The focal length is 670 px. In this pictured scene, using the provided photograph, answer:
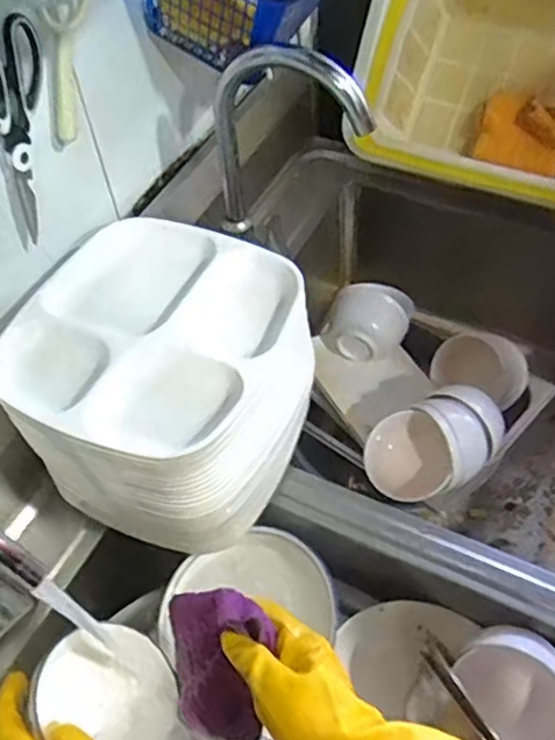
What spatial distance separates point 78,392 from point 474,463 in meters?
0.454

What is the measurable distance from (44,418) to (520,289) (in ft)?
2.569

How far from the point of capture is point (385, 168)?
3.278 feet

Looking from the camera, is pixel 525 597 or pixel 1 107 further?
pixel 525 597

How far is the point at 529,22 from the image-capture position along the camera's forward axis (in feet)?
3.126

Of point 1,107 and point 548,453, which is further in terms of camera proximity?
point 548,453

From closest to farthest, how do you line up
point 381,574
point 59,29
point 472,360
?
point 59,29 < point 381,574 < point 472,360

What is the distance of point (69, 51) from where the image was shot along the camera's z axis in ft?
2.073

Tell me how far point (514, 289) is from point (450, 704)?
2.271ft

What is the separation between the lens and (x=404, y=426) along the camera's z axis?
0.838 meters

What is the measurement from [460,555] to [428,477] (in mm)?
157

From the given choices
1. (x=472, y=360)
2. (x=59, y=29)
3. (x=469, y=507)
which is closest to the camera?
(x=59, y=29)

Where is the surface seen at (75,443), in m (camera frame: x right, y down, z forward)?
(-0.166, 0.061, 0.554)

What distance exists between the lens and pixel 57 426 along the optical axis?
55.2 centimetres

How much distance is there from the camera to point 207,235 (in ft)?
2.242

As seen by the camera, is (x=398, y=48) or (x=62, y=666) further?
(x=398, y=48)

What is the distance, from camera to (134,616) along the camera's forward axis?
30.14 inches

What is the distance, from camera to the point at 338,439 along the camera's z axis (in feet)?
3.026

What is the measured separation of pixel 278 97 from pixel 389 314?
33.4 centimetres

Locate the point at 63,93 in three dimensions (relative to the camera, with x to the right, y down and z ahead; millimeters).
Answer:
(-202, -261, 654)

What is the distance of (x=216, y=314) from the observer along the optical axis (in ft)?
2.014

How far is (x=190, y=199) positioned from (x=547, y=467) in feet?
2.078

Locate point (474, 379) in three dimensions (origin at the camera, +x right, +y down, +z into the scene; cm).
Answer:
(25.8, 1.3, 87.7)
